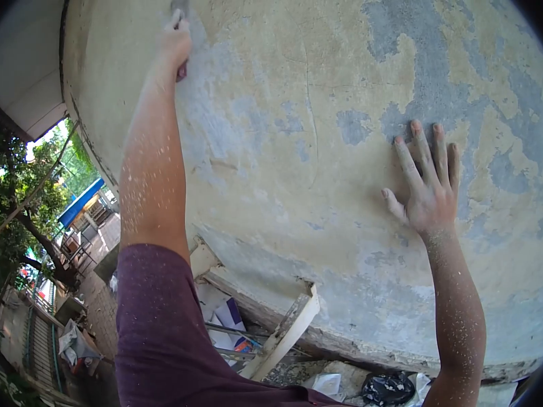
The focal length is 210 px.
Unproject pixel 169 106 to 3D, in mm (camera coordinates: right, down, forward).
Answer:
(-127, -122, 219)

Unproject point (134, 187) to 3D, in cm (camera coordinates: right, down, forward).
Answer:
(-14.0, -1.7, 18.1)

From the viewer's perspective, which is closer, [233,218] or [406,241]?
[406,241]

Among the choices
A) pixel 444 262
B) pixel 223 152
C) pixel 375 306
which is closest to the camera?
pixel 444 262

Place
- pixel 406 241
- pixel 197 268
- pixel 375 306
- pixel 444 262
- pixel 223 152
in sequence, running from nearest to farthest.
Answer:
pixel 444 262
pixel 406 241
pixel 223 152
pixel 375 306
pixel 197 268

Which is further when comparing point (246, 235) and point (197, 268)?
point (197, 268)

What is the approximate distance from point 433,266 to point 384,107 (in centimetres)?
22.4

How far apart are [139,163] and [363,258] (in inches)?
17.59

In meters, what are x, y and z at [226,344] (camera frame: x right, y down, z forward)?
(-0.364, 1.162, 1.410)

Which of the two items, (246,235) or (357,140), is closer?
(357,140)

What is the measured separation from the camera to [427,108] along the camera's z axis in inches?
6.98

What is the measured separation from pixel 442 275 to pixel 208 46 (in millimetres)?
508

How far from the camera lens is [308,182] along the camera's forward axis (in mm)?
365

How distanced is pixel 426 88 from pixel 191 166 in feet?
1.895

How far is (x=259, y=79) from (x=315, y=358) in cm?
227.3

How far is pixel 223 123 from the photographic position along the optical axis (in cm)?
38.7

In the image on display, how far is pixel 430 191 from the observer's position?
20.5cm

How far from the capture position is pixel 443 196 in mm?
200

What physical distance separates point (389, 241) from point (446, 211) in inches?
5.70

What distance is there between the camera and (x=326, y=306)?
73.3 centimetres

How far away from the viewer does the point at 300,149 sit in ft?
1.079

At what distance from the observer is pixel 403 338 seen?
1.866 ft

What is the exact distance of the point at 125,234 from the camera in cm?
17.4
